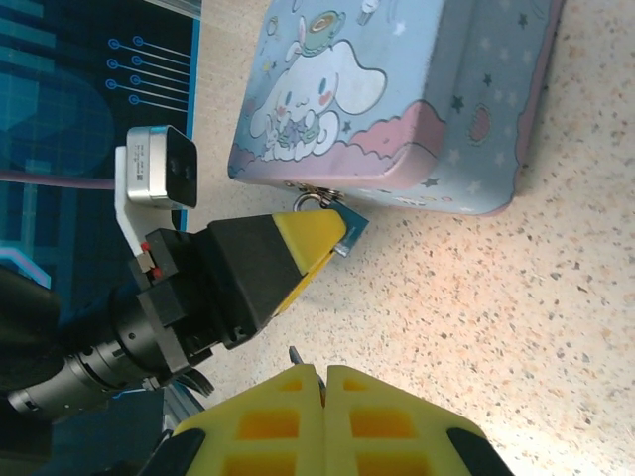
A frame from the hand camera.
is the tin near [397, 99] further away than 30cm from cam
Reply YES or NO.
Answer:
NO
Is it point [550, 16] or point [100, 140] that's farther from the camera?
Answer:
Point [100, 140]
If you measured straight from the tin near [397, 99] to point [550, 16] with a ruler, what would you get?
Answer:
9.7cm
